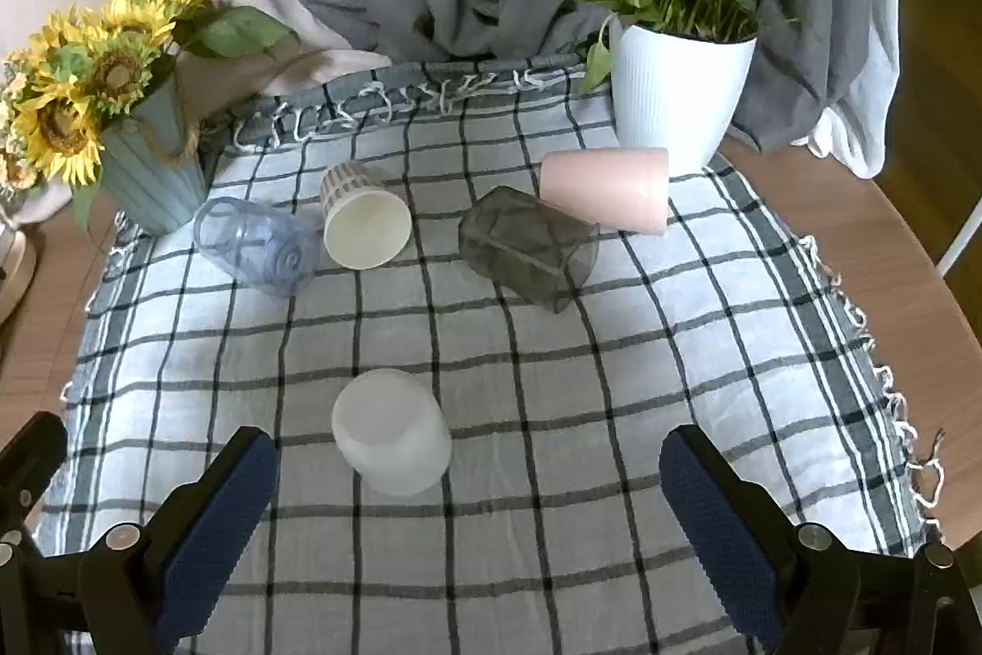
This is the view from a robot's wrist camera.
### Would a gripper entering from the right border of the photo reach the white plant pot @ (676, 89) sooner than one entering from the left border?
yes

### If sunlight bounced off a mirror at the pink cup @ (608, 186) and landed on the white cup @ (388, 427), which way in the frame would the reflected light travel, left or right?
left

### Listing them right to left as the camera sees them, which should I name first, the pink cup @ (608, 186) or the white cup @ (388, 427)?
the pink cup

